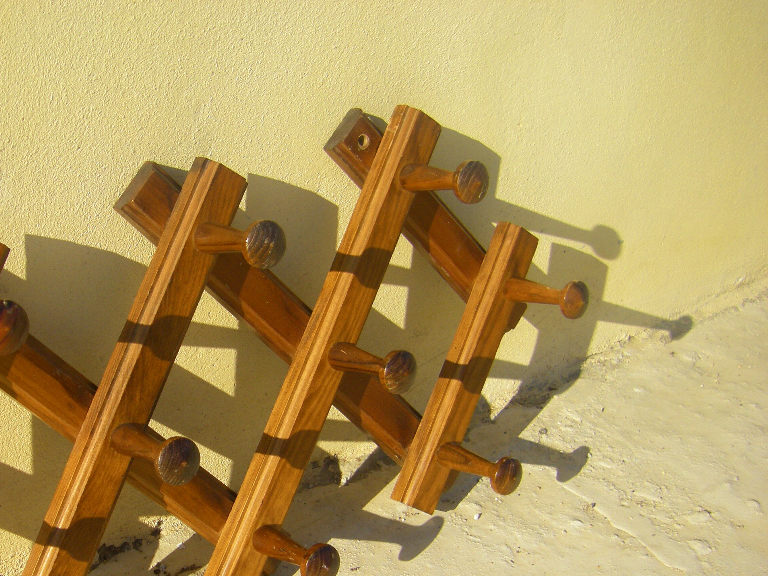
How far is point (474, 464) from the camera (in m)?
0.819
